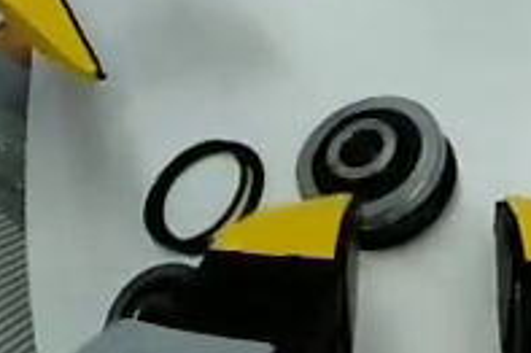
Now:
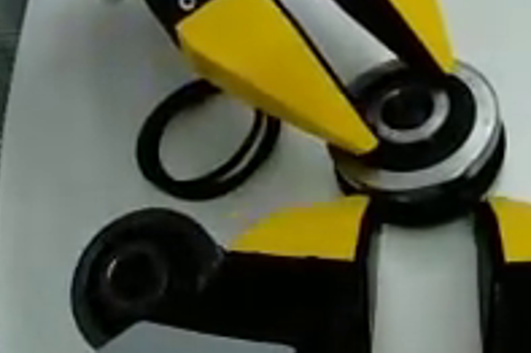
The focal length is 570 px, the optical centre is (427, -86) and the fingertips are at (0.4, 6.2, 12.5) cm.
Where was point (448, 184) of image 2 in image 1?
[403, 210]
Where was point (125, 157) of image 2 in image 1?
[135, 225]
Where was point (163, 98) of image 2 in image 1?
[162, 169]
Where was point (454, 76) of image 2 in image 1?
[401, 112]
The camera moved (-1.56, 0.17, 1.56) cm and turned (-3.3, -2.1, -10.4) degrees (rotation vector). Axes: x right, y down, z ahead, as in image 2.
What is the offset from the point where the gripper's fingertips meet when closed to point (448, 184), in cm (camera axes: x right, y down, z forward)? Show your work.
Match in image 1: (403, 210)
Lens distortion: too large to triangulate
Estimated depth ~ 11.4 cm
Right of the camera ~ 0.5 cm
Down from the camera ~ 5.9 cm
Offset = (right, down, depth) - fingertips = (0.5, 5.9, 11.4) - (0.4, 6.2, 12.5) = (0.1, -0.3, -1.1) cm
Between the fingers? yes
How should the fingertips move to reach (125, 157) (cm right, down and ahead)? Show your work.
Match in image 1: (135, 225)
Lens distortion: too large to triangulate
Estimated depth ~ 14.8 cm
Right of the camera ~ -9.4 cm
Down from the camera ~ 7.6 cm
Offset = (right, down, depth) - fingertips = (-9.4, 7.6, 14.8) - (0.4, 6.2, 12.5) = (-9.8, 1.4, 2.3) cm
Between the fingers? no
